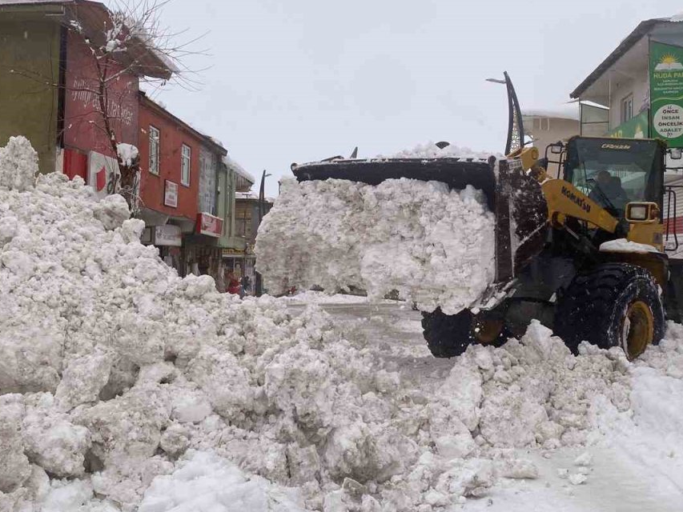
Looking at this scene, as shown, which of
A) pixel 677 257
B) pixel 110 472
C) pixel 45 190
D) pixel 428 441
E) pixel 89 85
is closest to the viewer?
pixel 110 472

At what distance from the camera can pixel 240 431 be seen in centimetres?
419

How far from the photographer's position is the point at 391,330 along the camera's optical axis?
11.5 meters

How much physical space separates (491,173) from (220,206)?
864 inches

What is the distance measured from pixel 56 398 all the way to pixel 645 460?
3645 mm

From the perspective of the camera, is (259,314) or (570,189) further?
(570,189)

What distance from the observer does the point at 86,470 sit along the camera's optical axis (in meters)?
3.88

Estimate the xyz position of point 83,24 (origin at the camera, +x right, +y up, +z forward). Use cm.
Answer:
(-487, 438, 1402)

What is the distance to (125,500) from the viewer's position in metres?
3.67

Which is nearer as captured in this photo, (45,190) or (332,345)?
(332,345)

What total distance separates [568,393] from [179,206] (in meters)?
17.4

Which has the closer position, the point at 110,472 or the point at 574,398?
the point at 110,472

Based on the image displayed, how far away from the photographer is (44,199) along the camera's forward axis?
5.89m

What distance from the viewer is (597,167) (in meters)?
7.92

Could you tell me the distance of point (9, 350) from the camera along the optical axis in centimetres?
437

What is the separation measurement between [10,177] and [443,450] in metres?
4.03

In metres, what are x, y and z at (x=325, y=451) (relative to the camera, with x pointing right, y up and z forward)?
(-0.09, -1.12, 4.21)

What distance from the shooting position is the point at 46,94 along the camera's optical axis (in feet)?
45.5

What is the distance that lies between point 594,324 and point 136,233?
4.04 meters

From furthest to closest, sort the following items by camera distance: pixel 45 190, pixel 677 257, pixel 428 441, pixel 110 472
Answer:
pixel 677 257, pixel 45 190, pixel 428 441, pixel 110 472

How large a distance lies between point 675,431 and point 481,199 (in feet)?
7.18

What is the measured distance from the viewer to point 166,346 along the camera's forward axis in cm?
462

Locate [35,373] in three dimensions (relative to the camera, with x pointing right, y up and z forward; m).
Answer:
(-1.80, -0.69, 4.38)
